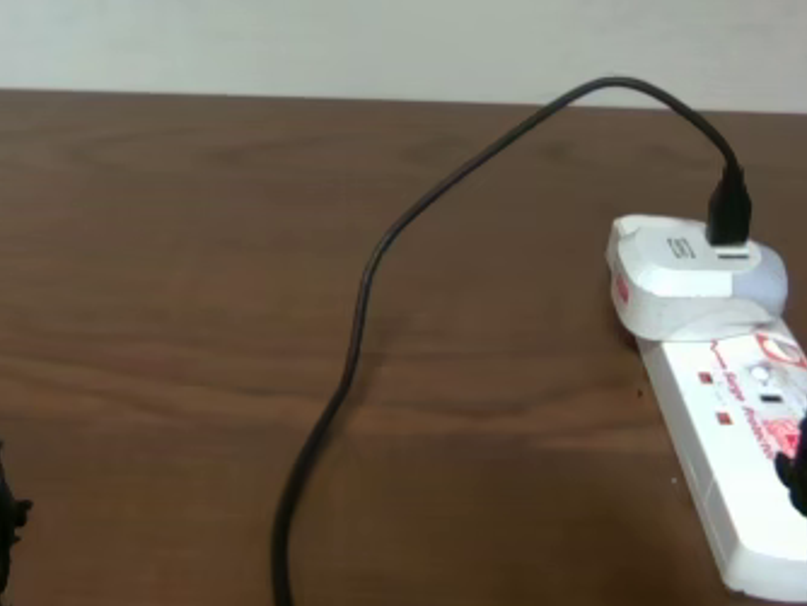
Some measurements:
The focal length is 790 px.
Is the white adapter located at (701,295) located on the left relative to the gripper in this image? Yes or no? no
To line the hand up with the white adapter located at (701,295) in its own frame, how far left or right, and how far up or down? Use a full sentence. The gripper should go 13.3 centimeters to the right and 9.8 centimeters down.
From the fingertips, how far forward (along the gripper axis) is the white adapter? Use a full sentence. The gripper's remaining advance to be level with the white adapter is 20.5 centimeters.
